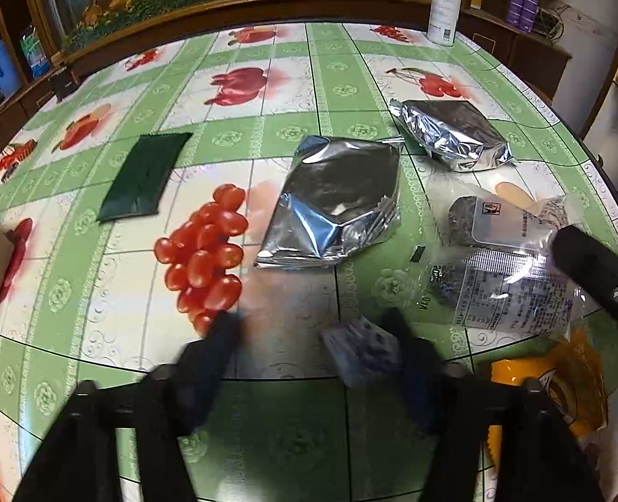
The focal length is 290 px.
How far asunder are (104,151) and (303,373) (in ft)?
0.831

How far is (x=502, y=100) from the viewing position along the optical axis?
240mm

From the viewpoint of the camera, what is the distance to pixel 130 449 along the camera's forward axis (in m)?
0.091

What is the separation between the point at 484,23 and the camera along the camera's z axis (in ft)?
2.384

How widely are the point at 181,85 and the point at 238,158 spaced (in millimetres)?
174

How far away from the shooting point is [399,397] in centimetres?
10.7

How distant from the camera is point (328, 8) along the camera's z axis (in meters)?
0.779

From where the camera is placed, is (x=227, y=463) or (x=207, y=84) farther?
(x=207, y=84)

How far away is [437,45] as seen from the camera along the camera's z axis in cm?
32.7

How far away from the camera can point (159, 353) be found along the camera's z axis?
117 millimetres

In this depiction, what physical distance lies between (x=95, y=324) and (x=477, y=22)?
1.410 metres

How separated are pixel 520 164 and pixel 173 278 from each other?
261 mm

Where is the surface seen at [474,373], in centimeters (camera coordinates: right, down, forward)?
(7.6, 5.7, 10.8)

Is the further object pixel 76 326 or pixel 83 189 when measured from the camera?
pixel 83 189

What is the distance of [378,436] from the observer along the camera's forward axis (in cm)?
9.8

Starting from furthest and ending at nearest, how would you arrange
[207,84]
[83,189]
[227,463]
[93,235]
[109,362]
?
[207,84] > [83,189] > [93,235] > [109,362] > [227,463]

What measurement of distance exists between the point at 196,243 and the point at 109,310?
0.064 meters

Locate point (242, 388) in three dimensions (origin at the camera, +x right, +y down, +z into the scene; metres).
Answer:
(-0.028, 0.058, 0.110)

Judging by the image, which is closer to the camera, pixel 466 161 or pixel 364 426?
pixel 364 426

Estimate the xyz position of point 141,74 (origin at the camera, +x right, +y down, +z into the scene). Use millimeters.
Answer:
(-242, -252, 306)

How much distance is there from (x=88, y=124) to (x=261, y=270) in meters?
0.307

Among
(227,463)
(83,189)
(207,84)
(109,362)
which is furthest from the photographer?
(207,84)

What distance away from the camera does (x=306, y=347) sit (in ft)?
0.392
